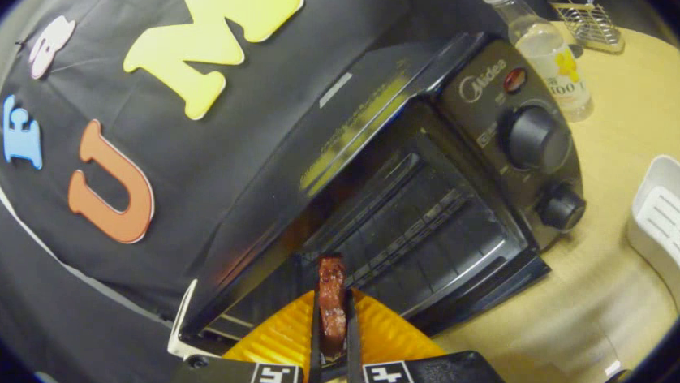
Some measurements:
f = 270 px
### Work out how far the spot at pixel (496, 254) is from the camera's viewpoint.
about 191 millimeters

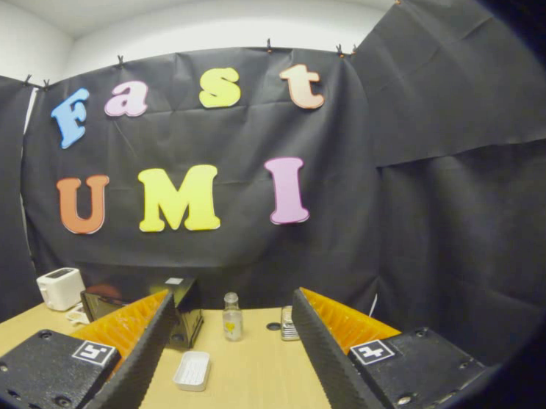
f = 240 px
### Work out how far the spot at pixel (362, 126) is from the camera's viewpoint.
about 1045 millimeters

